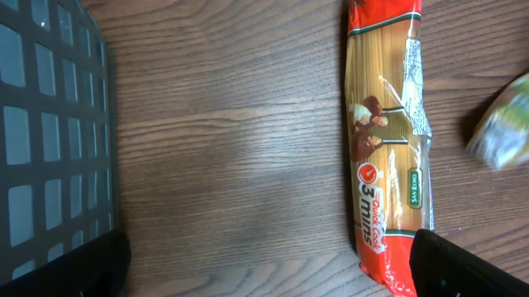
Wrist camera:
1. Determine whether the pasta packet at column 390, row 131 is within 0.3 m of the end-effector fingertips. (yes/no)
Yes
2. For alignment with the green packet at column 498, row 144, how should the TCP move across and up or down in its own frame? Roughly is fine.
Right by 0.21 m; down by 0.03 m
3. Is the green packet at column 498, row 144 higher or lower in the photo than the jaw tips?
Higher
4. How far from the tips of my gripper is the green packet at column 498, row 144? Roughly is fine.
0.26 m
